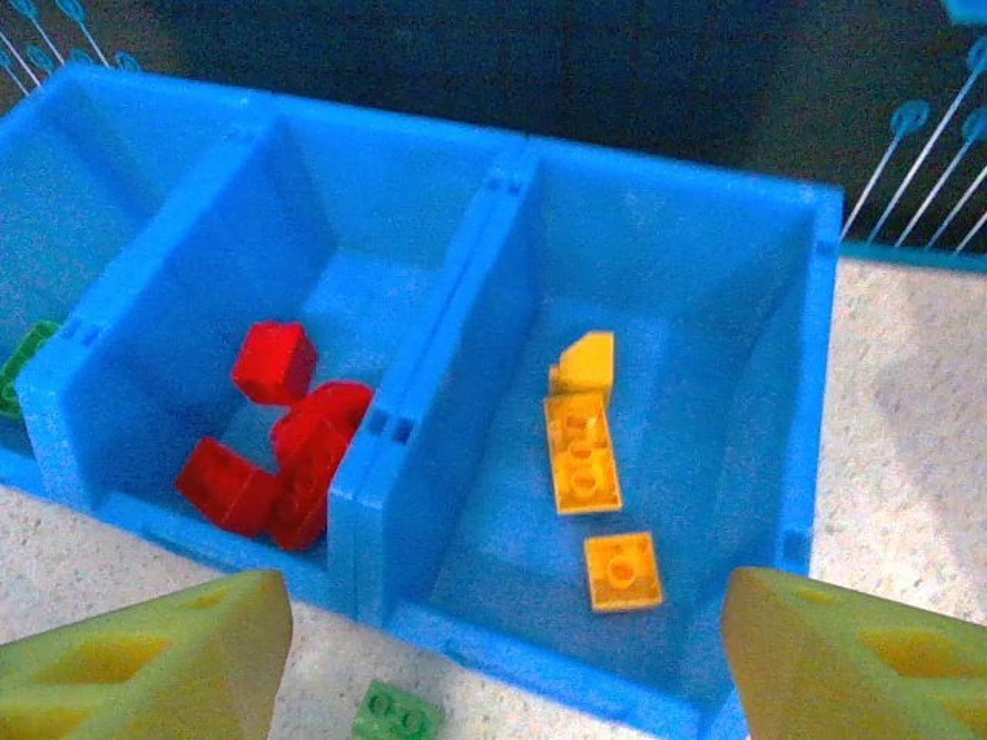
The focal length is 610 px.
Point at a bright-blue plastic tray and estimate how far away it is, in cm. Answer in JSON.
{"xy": [720, 355], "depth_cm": 35.6}
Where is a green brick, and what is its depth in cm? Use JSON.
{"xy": [392, 716], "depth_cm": 25.5}
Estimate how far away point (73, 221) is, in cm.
39.4
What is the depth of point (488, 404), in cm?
32.0
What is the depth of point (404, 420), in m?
0.232
